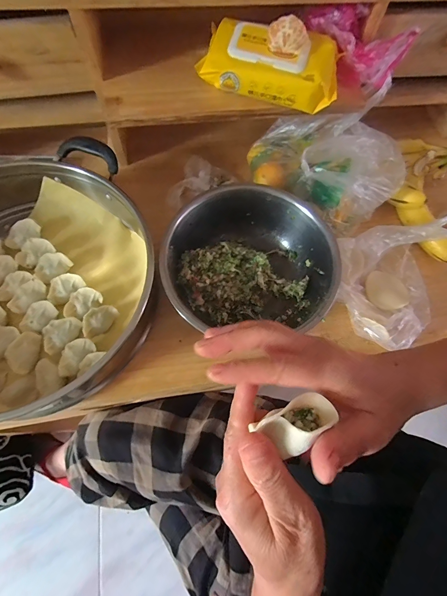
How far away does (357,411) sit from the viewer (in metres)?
0.193

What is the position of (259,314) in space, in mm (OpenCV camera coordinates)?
(52, 24, 436)

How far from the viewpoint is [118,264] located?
17.69 inches

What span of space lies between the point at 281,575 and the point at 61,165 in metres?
0.478

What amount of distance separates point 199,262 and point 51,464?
58.9cm

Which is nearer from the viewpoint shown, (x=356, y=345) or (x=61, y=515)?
(x=356, y=345)

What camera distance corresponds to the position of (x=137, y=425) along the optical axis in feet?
1.374

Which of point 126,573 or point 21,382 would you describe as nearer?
point 21,382

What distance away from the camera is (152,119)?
0.385 metres

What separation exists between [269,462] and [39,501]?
0.969 meters

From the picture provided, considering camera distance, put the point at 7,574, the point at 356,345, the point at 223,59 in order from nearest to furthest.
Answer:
the point at 223,59, the point at 356,345, the point at 7,574

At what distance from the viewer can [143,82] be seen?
41.2 centimetres

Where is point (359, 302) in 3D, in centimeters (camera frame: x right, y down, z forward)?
(18.7, 0.7, 41.5)

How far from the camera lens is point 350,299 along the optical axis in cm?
41.6

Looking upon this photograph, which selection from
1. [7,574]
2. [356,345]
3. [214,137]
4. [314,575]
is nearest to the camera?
[314,575]

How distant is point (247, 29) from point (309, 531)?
0.502 meters

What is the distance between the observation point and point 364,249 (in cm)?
41.7

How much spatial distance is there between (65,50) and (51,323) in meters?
0.337

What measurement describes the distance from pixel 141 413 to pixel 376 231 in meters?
0.411

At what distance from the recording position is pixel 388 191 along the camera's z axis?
418 millimetres

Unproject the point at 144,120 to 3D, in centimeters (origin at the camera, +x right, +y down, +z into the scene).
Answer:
(-10.1, -22.6, 38.4)

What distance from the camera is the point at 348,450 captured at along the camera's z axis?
172 mm
